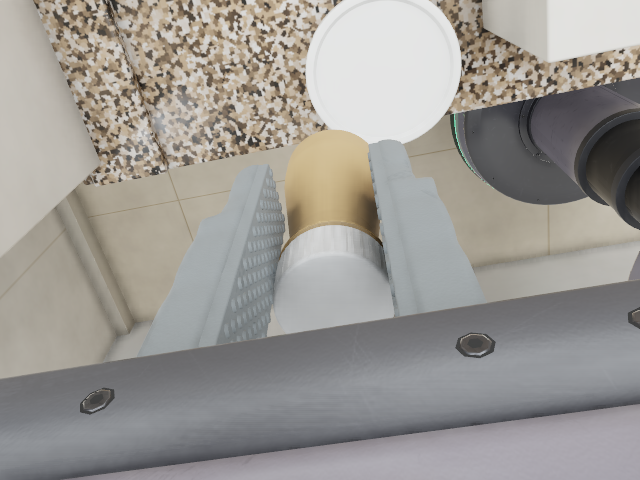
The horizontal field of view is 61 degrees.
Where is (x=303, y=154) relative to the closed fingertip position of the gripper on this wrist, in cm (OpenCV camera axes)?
(-0.8, -1.5, 2.5)

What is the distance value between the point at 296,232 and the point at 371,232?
0.02 m

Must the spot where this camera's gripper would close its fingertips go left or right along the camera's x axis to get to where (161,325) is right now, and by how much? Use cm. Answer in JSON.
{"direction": "left", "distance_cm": 3.3}

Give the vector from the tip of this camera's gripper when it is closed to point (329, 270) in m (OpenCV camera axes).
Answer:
(0.001, 0.026, -0.042)

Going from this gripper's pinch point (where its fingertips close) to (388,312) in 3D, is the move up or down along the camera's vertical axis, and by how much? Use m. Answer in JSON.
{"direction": "down", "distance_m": 0.038}

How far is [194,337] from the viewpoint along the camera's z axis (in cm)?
10.0

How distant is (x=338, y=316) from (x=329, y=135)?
9.2 centimetres

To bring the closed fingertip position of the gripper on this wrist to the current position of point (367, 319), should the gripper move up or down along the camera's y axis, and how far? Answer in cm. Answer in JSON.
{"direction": "down", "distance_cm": 4.0}

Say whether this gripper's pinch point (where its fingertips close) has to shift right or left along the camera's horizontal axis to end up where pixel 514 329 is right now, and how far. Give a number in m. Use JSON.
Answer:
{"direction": "right", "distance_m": 0.023}

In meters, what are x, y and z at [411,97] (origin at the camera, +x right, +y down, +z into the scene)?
(0.060, -0.094, 0.361)

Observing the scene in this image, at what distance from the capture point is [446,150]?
143.5 cm

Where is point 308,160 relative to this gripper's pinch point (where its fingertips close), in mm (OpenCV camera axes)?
(-6, -11, 18)

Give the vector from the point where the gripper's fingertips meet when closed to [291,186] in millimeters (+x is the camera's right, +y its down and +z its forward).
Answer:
(-12, -1, 16)

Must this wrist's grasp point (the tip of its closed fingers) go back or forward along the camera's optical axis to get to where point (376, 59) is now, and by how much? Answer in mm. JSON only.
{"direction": "forward", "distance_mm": 165}

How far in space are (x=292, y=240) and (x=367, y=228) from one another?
2.5 cm

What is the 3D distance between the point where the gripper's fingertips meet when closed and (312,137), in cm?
4.3

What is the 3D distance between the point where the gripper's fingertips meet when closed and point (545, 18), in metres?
0.20

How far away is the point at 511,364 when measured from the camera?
0.06 m

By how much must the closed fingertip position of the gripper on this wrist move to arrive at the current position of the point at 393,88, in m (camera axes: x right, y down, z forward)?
(0.047, -0.081, 0.173)

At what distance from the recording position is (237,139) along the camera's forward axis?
1.603ft
